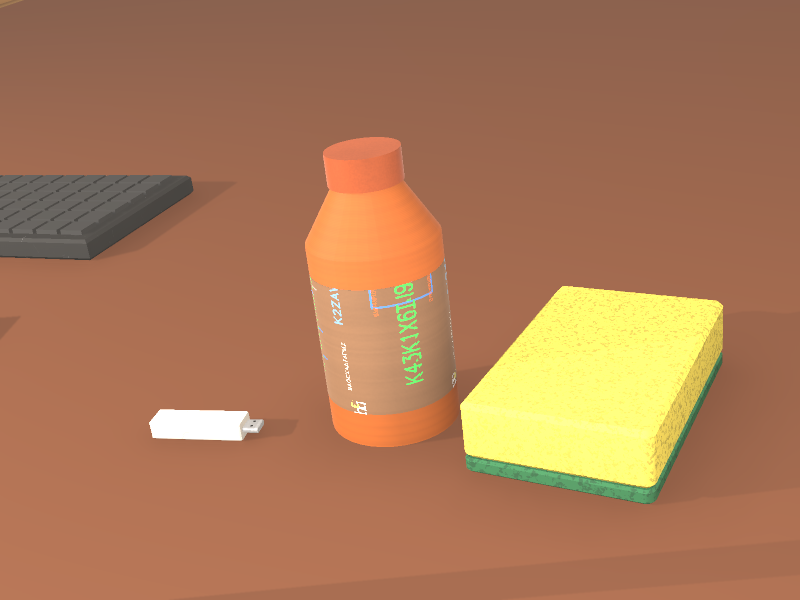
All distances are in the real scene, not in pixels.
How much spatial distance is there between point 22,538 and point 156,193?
378 millimetres

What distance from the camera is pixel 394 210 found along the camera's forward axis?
15.56 inches

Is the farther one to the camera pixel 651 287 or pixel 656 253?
pixel 656 253

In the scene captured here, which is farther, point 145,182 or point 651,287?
point 145,182

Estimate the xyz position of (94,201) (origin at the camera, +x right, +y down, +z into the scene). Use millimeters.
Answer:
(-209, -67, 722)

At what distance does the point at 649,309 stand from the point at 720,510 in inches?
4.20

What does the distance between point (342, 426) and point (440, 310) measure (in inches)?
2.54

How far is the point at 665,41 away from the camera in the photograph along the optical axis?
107.0 centimetres

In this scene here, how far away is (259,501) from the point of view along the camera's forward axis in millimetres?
398

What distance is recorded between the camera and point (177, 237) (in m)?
0.69

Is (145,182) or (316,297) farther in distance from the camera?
(145,182)

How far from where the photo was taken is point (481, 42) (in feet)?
3.85

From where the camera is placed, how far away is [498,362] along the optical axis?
1.364 feet

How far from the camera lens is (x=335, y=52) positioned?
1.22 m

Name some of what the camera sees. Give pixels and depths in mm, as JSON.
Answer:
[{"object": "bottle", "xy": [381, 300], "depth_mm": 397}, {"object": "sponge", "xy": [596, 393], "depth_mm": 385}]

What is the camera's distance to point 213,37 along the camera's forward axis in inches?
55.71

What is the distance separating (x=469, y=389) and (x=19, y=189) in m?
0.46

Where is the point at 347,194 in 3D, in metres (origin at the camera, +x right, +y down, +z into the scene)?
(-0.020, -0.040, 0.396)
